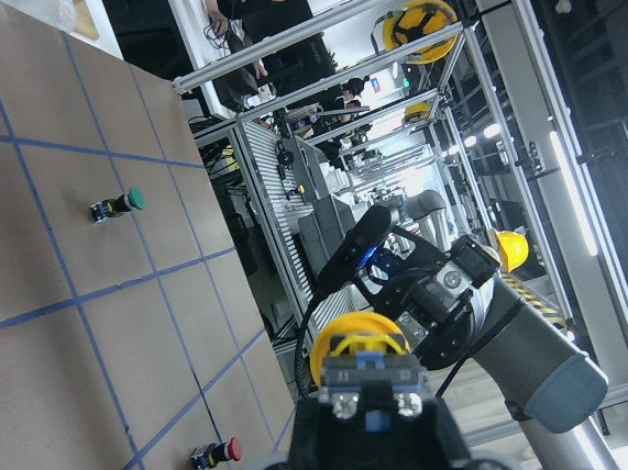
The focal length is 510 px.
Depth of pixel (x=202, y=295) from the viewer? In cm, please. It's about 113.2 cm away.
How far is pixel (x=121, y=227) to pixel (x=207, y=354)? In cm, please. Just about 31.5 cm.
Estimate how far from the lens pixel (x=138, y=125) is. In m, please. Looks like 1.128 m.
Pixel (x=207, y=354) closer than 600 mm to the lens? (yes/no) No.
